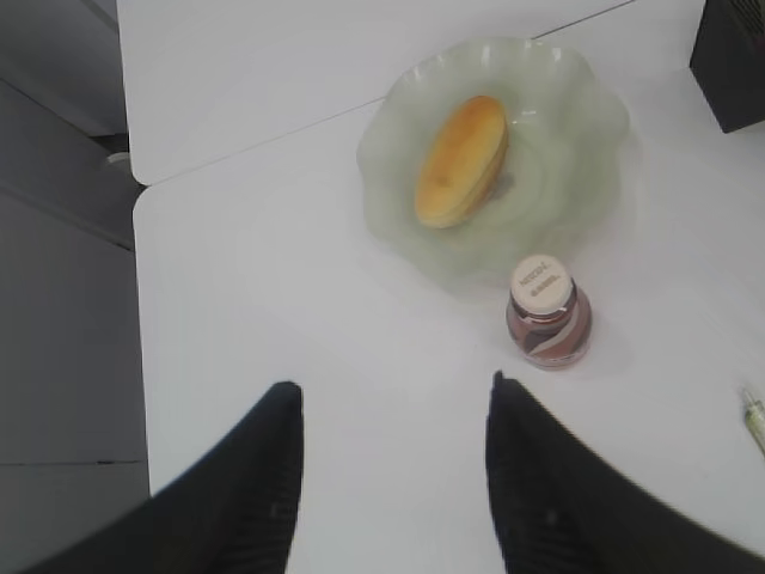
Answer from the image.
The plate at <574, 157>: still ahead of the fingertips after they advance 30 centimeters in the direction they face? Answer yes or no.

Yes

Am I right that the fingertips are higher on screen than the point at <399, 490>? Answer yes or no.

Yes.

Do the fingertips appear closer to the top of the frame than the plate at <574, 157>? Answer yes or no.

No.

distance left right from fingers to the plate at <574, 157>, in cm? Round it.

About 16 centimeters to the right, I think.

